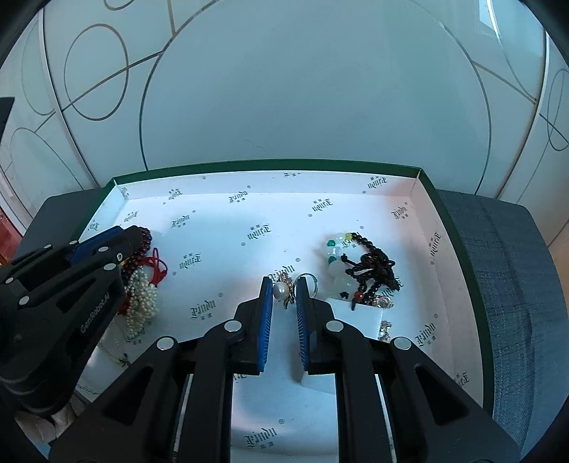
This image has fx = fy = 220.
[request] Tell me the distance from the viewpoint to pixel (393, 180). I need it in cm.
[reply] Looks like 17.7 centimeters.
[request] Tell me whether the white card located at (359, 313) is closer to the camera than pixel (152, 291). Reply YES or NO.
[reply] YES
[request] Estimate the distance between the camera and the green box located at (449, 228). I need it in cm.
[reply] It's roughly 12.8 centimeters from the lens.
